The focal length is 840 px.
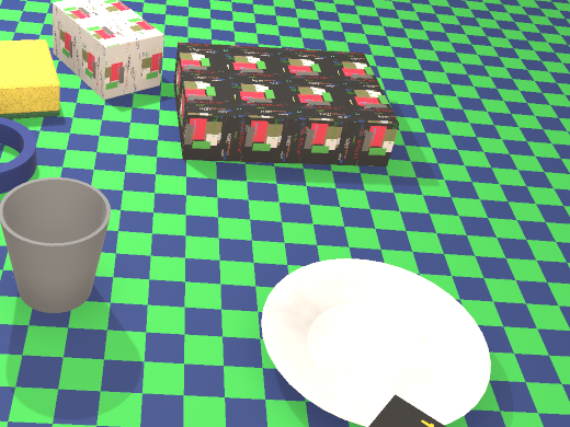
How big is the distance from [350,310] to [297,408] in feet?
0.38

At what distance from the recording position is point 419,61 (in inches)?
43.48

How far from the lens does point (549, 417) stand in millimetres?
659

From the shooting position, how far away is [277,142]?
853 mm

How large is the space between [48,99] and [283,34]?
0.37 metres

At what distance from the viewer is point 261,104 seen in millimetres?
849

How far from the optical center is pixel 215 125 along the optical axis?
827 millimetres

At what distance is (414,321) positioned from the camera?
27.96 inches

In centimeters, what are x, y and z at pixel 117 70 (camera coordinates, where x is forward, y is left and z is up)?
(90.1, 18.1, 15.5)

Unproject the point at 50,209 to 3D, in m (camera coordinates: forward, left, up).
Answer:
(0.671, 0.188, 0.003)

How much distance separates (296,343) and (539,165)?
16.58 inches

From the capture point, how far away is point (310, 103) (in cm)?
86.6

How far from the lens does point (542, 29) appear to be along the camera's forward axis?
125.0 centimetres

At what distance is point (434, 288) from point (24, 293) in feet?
1.11
